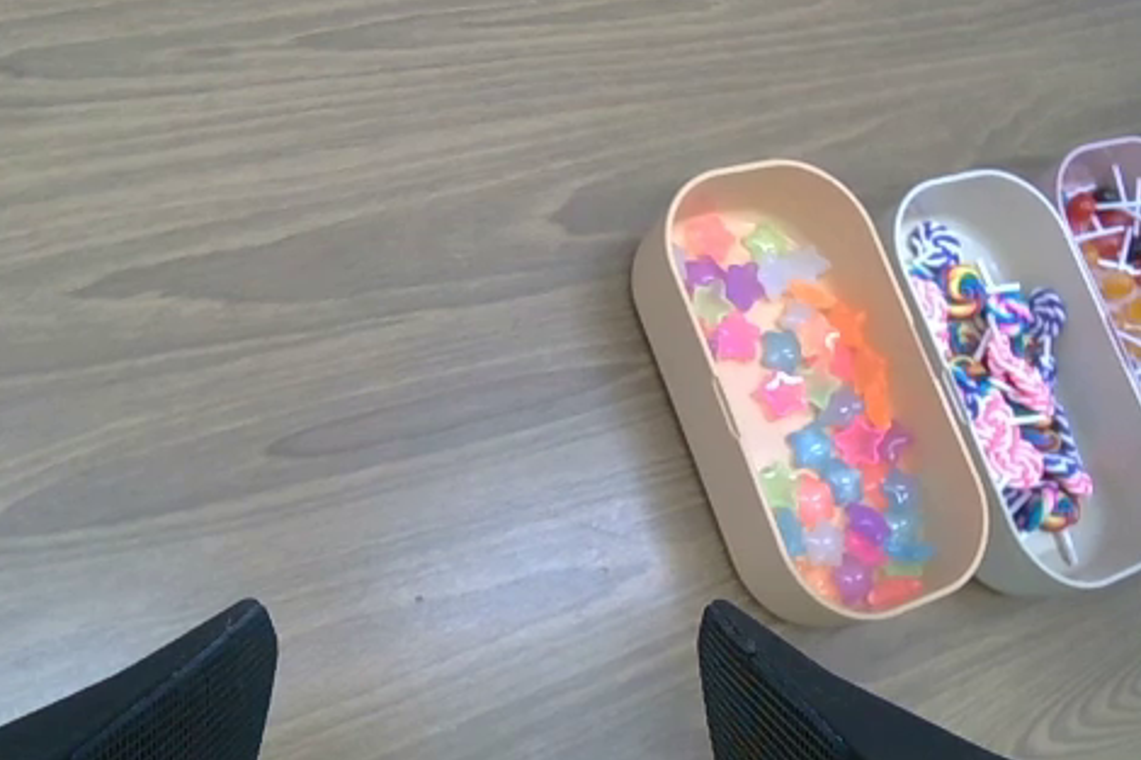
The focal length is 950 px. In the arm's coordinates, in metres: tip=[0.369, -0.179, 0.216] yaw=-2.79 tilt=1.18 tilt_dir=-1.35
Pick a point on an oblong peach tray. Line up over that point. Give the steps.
Oblong peach tray: pixel (797, 195)
Spot straight below the gripper: (331, 711)
Offset right in the picture: about 0.182 m
Offset up in the picture: about 0.219 m
Picture right, in the arm's axes = (cos(yaw), sin(yaw)) = (cos(-2.79), sin(-2.79)) = (-0.939, -0.344)
Picture up, in the arm's axes = (-sin(yaw), cos(yaw)) = (0.344, -0.939)
Move = offset right * picture right + offset up * picture up = 0.182 * (-0.939, -0.344) + 0.219 * (0.344, -0.939) = (-0.096, -0.268) m
New position = tip + move = (0.369, -0.179) + (-0.096, -0.268) = (0.273, -0.447) m
Length of the move = sqrt((-0.096)^2 + (-0.268)^2) = 0.285 m
Lined up already (within 0.02 m)? 0.285 >= 0.02, so no
